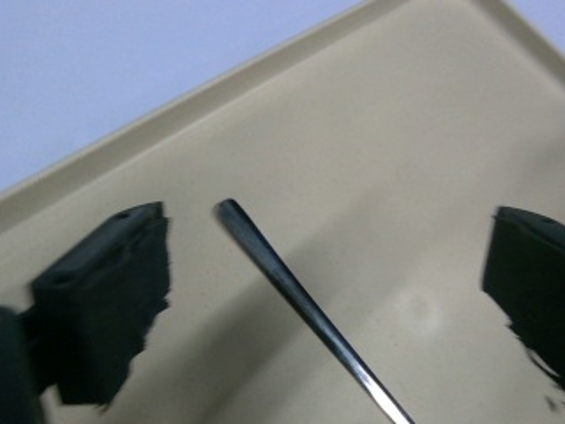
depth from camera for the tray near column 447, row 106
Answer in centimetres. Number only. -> 21.2
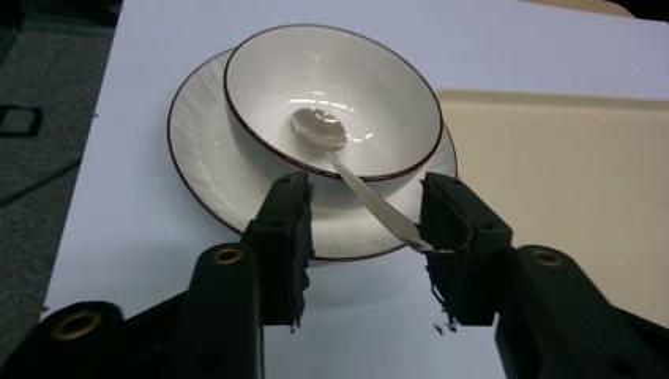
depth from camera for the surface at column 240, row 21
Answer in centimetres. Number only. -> 31.3
